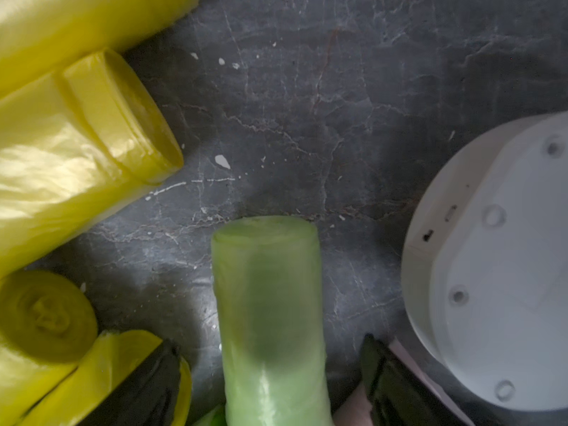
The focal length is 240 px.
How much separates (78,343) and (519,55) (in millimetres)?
275

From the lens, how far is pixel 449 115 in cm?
14.3

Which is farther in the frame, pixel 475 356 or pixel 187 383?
pixel 187 383

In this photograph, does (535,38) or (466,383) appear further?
(535,38)

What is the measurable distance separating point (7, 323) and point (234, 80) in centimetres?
13.8

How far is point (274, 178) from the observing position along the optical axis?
133 mm

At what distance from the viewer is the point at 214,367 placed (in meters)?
0.146

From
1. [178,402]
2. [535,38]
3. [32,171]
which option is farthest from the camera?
[535,38]

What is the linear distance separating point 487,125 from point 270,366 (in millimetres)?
174

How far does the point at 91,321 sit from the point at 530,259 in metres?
0.208

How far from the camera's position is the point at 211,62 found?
0.390ft

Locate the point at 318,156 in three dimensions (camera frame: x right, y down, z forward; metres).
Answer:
(0.019, -0.030, 0.135)

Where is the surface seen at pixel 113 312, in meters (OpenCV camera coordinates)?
(-0.097, 0.052, 0.131)

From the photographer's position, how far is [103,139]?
0.254 feet

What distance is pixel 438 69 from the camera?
0.450 feet

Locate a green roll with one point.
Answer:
[267, 281]

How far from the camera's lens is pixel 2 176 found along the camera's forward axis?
0.238 ft

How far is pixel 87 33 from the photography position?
8.1cm
